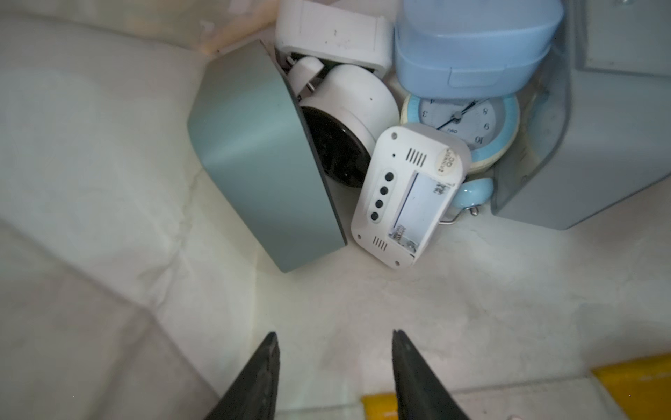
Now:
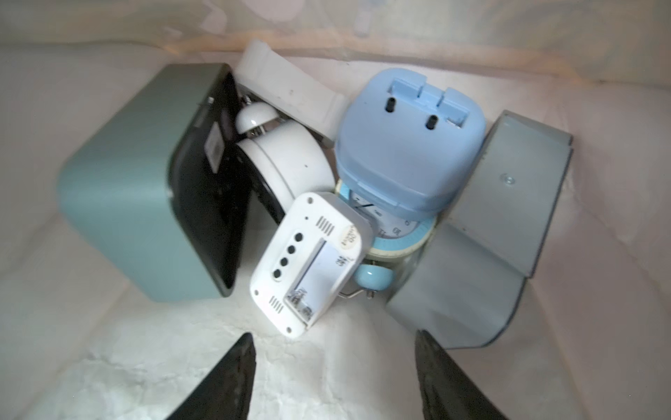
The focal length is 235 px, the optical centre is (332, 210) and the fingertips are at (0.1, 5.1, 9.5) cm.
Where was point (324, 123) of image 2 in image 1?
[374, 50]
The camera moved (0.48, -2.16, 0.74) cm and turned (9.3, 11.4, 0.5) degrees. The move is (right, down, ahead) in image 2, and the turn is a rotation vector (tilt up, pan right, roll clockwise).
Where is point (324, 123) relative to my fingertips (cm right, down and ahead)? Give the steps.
Same point in image 1: (374, 50)
Lens distortion: small, but non-square pixels can throw off triangulation
Estimated depth ≈ 16.9 cm
Right of the camera ≈ -0.6 cm
Down from the camera ≈ -5.9 cm
Offset = (right, down, depth) − fingertips = (-0.6, -5.9, 16.9) − (0.1, 5.1, 9.5) = (-0.7, -11.0, 7.4) cm
If I closed now, would that point be between the fingertips? no
